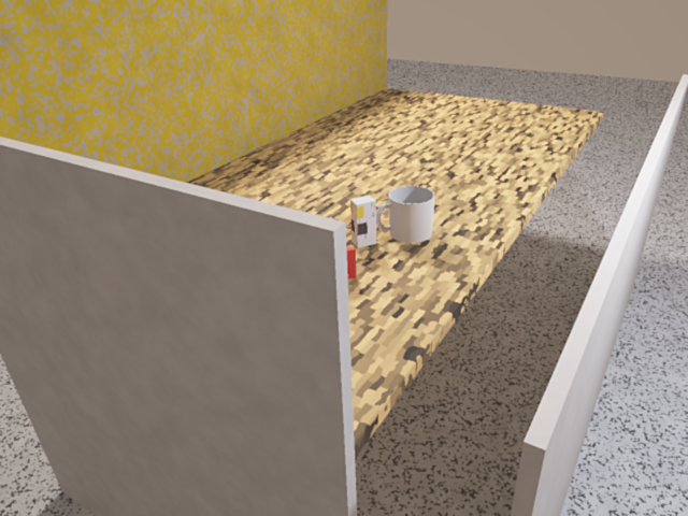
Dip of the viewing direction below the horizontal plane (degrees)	30
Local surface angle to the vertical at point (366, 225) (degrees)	0
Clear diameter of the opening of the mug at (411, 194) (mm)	89
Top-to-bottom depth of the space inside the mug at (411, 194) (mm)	78
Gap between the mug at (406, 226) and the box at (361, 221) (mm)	7
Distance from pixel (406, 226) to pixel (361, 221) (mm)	92
